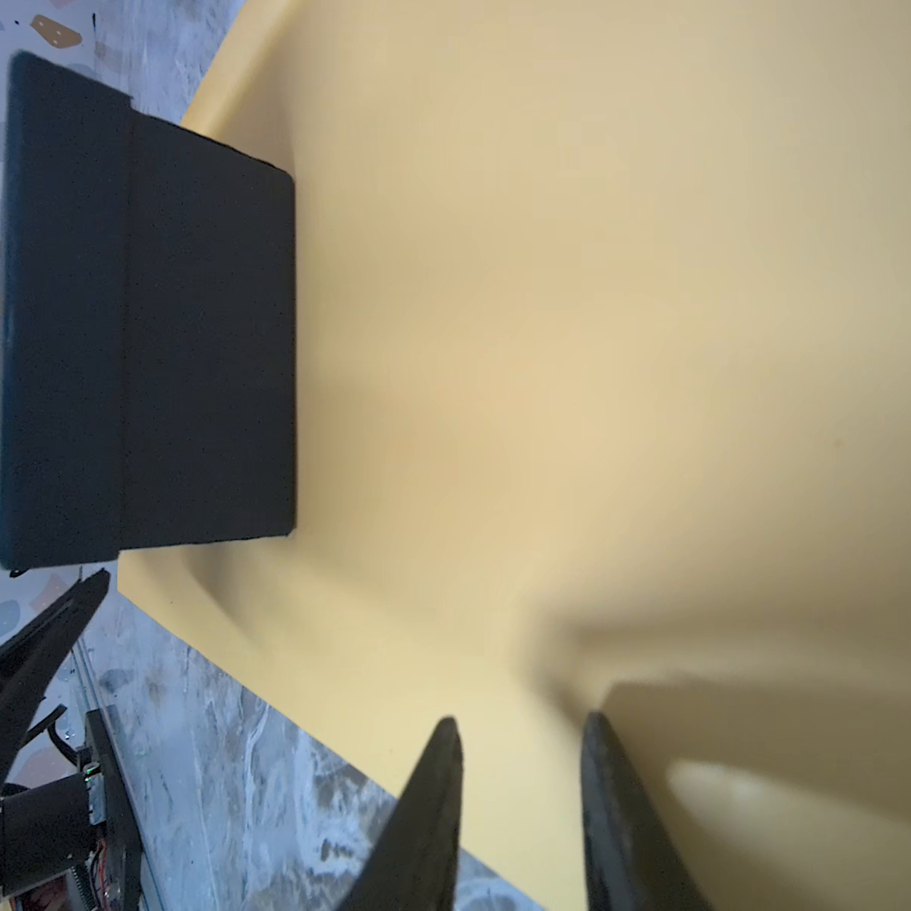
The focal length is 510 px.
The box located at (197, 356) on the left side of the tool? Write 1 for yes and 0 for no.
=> 1
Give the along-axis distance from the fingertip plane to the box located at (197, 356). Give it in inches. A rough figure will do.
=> The box located at (197, 356) is 4 in ahead.
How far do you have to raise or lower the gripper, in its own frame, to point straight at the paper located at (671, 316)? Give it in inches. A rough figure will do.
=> You'd move 3 in up.
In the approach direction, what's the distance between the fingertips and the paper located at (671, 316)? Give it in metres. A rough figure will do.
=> 0.02 m forward.
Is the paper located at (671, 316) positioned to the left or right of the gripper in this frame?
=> I'm going with right.
